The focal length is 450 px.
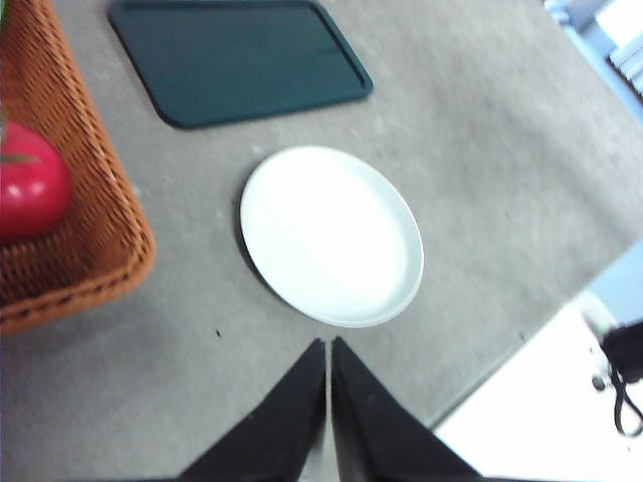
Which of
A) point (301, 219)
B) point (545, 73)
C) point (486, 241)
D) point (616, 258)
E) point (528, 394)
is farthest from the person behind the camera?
point (545, 73)

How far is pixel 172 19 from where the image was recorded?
479 mm

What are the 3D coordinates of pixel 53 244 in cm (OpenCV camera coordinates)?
(-19.5, 0.2, 32.5)

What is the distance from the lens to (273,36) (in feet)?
1.758

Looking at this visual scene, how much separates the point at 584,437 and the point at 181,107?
0.514m

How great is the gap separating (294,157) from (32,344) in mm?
266

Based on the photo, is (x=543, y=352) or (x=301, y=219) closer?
(x=301, y=219)

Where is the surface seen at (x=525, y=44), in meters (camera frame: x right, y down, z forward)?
(0.353, -0.354, 0.823)

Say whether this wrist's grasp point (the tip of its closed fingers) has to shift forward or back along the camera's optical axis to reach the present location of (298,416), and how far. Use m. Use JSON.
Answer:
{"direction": "back", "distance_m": 0.041}

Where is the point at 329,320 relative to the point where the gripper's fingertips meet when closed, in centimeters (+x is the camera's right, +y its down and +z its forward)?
(-0.1, 3.8, 26.4)

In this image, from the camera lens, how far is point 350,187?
47.5 centimetres

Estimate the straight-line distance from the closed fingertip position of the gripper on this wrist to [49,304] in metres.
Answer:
0.208

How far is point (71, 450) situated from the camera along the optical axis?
0.283 meters

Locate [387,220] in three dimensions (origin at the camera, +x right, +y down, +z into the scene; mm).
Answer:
(61, -22, 475)

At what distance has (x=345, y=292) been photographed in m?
0.415

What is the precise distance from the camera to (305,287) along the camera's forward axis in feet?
1.312

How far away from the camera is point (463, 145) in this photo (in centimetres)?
60.2

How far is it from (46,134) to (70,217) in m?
0.069

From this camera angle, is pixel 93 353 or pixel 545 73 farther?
pixel 545 73

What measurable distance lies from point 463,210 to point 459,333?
6.25 inches

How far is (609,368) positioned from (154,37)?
610 mm

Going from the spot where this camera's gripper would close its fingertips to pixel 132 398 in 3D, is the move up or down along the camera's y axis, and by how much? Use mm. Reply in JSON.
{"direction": "down", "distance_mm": 76}

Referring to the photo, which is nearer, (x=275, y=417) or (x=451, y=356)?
(x=275, y=417)

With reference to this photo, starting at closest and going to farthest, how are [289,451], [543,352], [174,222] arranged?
[289,451], [174,222], [543,352]

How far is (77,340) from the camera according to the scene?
0.311 m

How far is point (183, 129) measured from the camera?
1.387 ft

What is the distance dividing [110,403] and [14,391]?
56 millimetres
